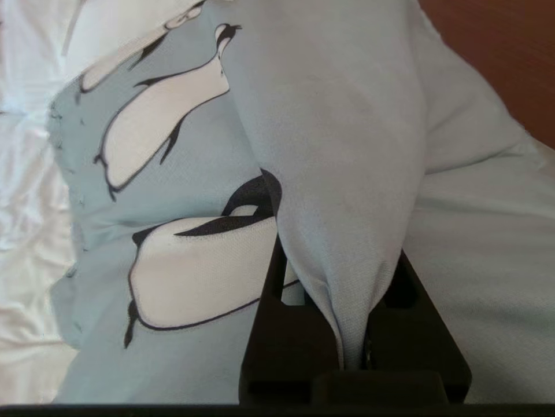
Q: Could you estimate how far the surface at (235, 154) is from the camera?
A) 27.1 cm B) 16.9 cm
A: B
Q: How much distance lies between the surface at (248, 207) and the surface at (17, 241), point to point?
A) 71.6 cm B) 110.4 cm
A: A
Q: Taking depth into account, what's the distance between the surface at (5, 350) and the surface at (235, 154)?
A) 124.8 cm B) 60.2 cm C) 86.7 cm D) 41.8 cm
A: B
